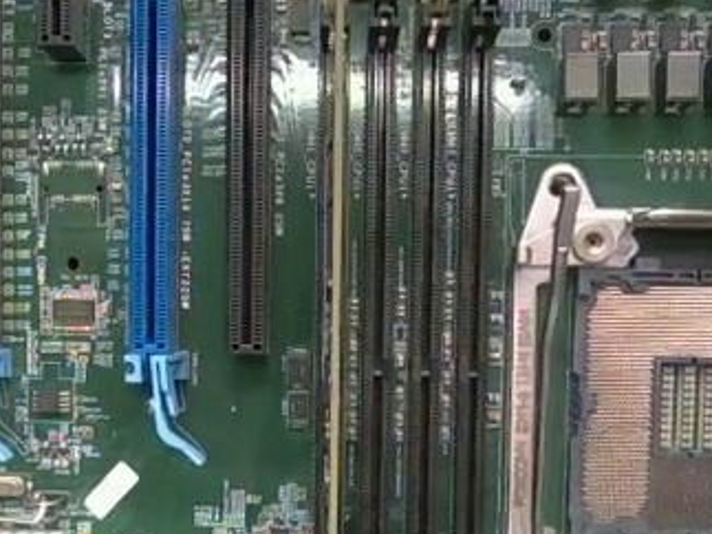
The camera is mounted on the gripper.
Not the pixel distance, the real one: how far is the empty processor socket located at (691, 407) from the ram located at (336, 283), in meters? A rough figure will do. 0.08
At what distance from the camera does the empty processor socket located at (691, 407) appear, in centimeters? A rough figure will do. 19
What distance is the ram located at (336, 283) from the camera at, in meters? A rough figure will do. 0.19
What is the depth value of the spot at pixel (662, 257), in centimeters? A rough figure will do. 19
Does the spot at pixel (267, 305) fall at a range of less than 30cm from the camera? Yes
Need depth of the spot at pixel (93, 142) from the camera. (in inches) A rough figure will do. 8
